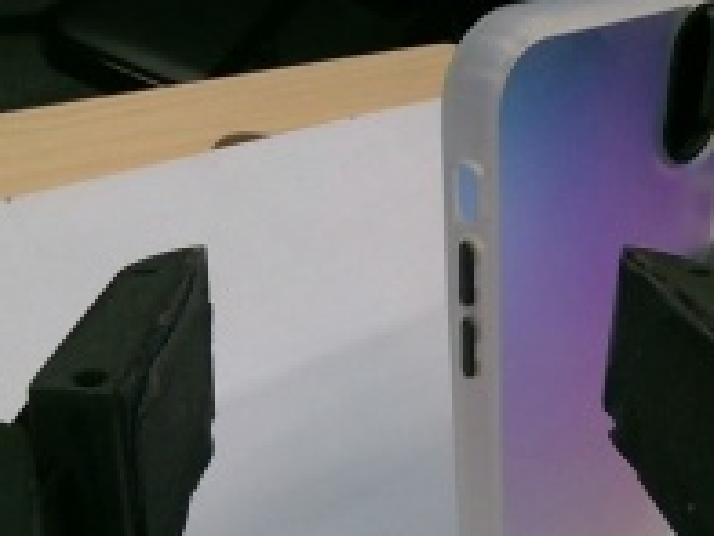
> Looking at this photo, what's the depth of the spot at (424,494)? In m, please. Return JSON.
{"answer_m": 0.290}
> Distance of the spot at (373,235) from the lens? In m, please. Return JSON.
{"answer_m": 0.397}
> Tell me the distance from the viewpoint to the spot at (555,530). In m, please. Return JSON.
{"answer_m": 0.158}
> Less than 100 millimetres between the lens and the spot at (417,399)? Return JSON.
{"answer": false}
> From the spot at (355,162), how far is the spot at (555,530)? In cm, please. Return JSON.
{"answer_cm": 30.8}
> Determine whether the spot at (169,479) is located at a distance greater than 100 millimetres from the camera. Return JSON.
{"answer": false}
